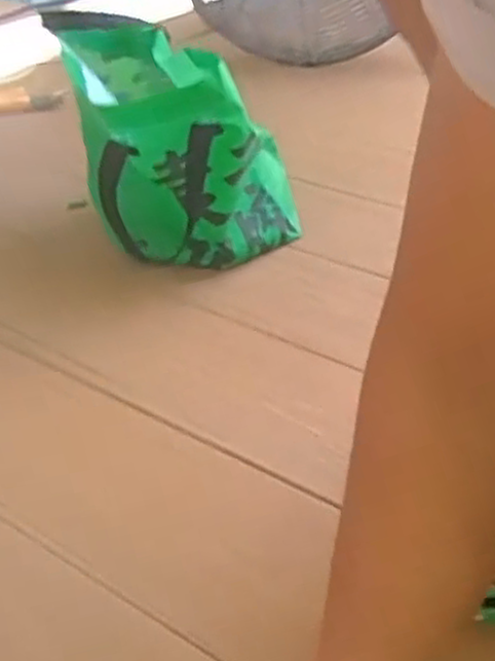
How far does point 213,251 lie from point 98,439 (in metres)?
0.29

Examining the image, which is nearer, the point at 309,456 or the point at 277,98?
the point at 309,456

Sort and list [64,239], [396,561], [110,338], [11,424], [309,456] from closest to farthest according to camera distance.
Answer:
[396,561] < [309,456] < [11,424] < [110,338] < [64,239]

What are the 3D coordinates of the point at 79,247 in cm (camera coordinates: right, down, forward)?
(-19.4, -9.4, 94.1)

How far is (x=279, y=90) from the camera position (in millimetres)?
1285

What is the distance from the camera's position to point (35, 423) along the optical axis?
0.70 meters

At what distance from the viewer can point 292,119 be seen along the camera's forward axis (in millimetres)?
1208

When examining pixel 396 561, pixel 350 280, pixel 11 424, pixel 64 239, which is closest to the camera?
pixel 396 561

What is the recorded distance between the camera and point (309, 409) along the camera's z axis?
2.229ft

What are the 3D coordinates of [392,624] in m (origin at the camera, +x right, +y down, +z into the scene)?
(0.070, 0.143, 0.347)

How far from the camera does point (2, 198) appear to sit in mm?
1105

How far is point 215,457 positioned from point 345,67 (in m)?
0.95

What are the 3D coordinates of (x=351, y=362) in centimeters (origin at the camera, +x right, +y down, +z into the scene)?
(10.3, 3.2, 73.3)

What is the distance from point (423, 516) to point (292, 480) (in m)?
0.27

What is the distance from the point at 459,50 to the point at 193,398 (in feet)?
1.69

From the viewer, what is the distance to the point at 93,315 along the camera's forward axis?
2.615 ft

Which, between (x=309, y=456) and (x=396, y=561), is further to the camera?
(x=309, y=456)

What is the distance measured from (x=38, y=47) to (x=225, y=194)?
1.10 metres

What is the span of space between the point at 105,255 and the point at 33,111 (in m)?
0.54

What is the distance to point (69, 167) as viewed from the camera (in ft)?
3.90

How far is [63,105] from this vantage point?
1352mm

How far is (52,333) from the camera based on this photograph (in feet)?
2.54
